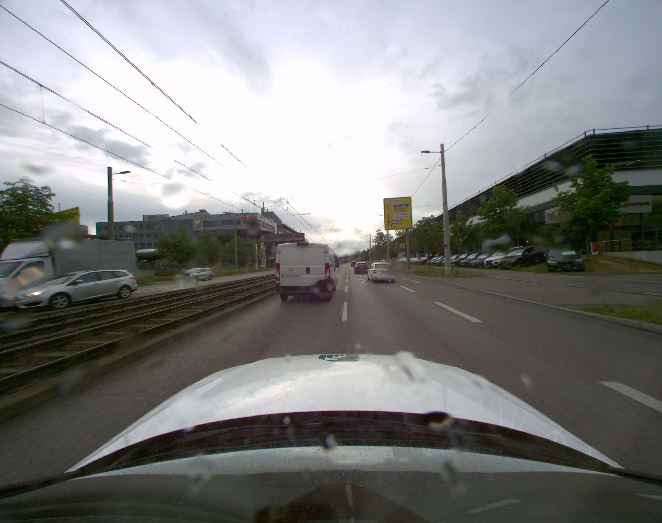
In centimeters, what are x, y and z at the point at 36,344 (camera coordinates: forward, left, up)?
(463, 558, -156)

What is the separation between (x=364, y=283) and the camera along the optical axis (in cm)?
1671

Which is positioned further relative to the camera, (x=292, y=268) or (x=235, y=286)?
(x=235, y=286)

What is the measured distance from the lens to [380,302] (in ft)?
29.3

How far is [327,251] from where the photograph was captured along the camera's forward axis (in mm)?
8603

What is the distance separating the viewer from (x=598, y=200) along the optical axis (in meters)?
16.7

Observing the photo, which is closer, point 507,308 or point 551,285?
point 507,308

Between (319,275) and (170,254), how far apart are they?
34.3 metres

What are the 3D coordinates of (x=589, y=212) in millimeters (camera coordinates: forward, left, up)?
(17293, -17686, 3307)

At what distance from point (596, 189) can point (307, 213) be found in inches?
857

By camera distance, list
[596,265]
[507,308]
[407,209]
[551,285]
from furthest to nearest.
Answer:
[407,209] → [596,265] → [551,285] → [507,308]

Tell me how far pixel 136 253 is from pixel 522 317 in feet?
67.6

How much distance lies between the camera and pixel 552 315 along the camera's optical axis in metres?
6.74

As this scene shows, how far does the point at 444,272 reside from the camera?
70.2 feet

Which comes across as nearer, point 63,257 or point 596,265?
point 63,257

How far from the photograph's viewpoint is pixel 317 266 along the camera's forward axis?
27.6ft

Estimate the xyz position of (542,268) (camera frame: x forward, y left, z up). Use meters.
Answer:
(17.58, -14.68, -0.58)

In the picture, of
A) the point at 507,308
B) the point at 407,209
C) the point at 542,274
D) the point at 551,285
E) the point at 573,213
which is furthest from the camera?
the point at 407,209

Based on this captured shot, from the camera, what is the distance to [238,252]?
178 ft

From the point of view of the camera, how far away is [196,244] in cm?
3739

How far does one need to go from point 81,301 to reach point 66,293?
64 centimetres

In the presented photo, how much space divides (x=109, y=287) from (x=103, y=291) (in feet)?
1.01

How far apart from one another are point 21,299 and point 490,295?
59.6 ft
